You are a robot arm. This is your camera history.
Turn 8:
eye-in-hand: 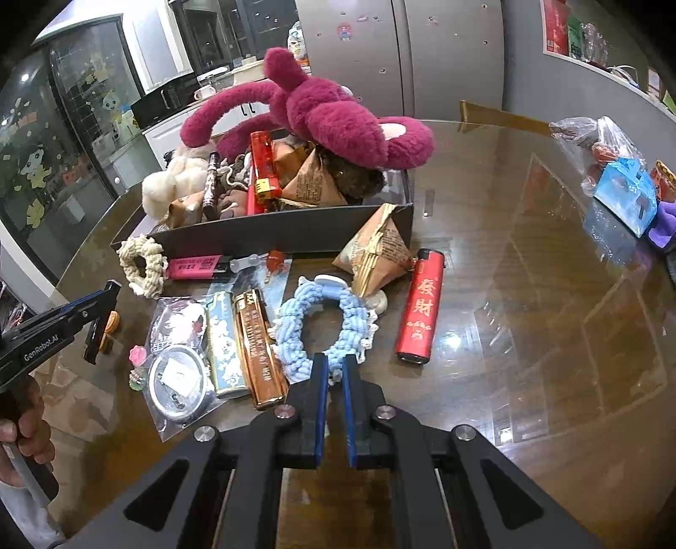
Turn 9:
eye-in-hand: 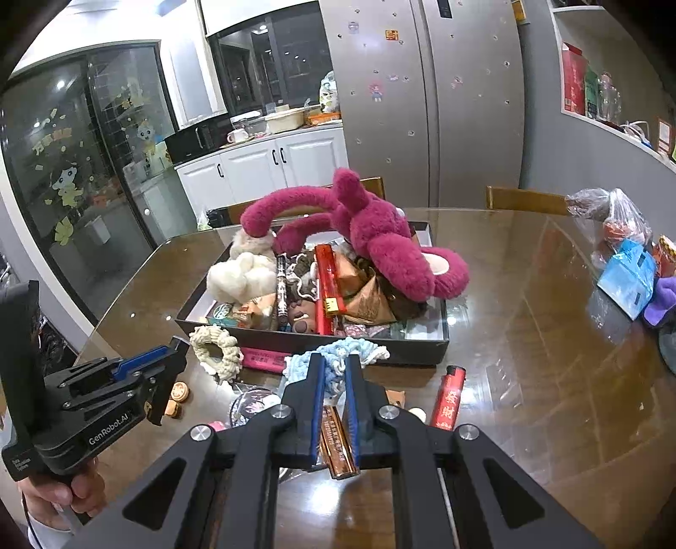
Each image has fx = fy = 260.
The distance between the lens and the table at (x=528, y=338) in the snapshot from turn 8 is 13.1 centimeters.
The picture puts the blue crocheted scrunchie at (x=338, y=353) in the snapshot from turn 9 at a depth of 13.0 centimeters.
